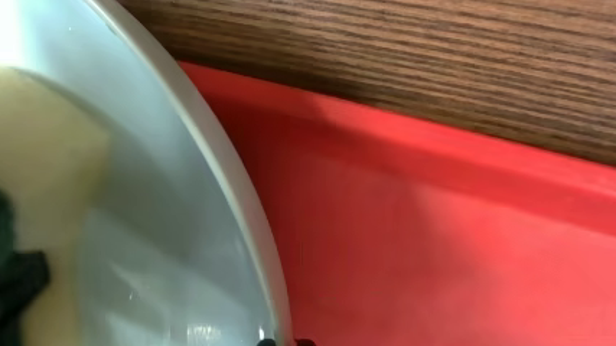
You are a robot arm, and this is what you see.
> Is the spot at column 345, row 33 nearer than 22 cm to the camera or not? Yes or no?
yes
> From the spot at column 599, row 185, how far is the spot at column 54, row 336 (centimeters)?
approximately 12.9 cm
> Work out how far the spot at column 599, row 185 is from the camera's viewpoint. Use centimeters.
approximately 8.6 cm
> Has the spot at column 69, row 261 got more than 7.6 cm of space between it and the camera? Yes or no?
yes
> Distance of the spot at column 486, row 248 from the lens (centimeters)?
approximately 10.9 cm
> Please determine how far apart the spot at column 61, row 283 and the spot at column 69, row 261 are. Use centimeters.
approximately 0.6 cm
